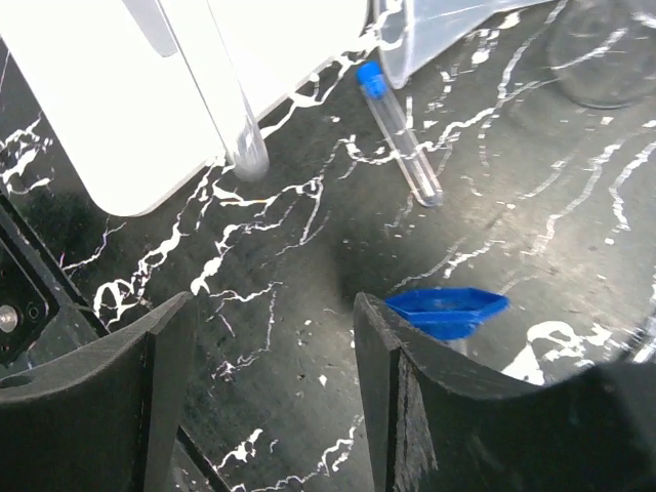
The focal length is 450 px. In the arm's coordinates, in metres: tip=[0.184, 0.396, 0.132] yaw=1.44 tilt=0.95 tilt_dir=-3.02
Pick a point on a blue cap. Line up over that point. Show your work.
Blue cap: at (369, 74)
Spot straight below the gripper: (346, 287)
Error right in the picture ≈ 0.018 m
Error up in the picture ≈ 0.114 m
Picture right, in the arm's axes = (cos(yaw), sin(yaw)) = (cos(1.44), sin(1.44)) = (0.130, 0.991)
Picture up, in the arm's axes = (-sin(yaw), cos(yaw)) = (-0.991, 0.130)
Move = error right × picture right + error up × picture up = 0.018 × (0.130, 0.991) + 0.114 × (-0.991, 0.130) = (-0.111, 0.033) m
Target = tip + move = (0.184, 0.396) + (-0.111, 0.033) = (0.073, 0.429) m
Length of the move = √((-0.111)² + 0.033²) = 0.116 m
Lined up before the move (within 0.02 m)? 0.116 ≥ 0.02, so no
